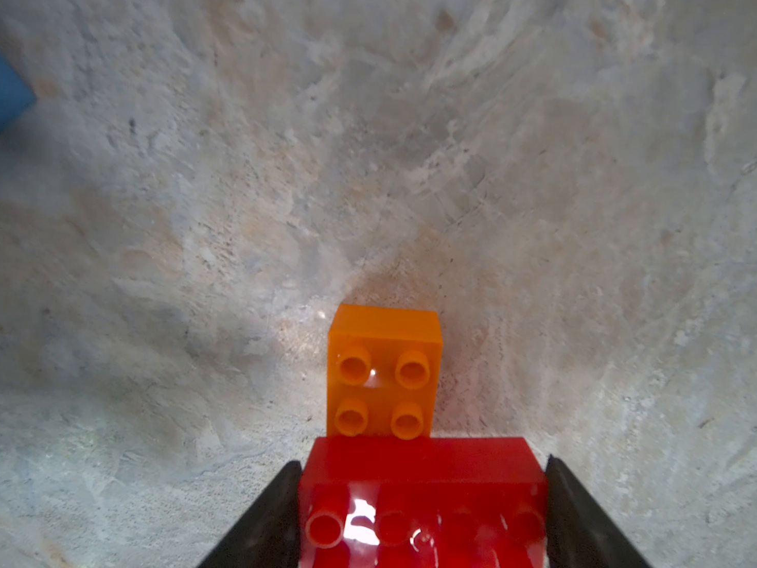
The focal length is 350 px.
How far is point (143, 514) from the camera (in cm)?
13.8
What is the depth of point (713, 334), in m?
0.12
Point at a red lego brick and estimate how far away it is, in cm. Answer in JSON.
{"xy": [422, 502], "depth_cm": 7.8}
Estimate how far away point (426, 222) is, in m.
0.10
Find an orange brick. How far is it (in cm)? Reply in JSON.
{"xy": [385, 343], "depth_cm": 8.9}
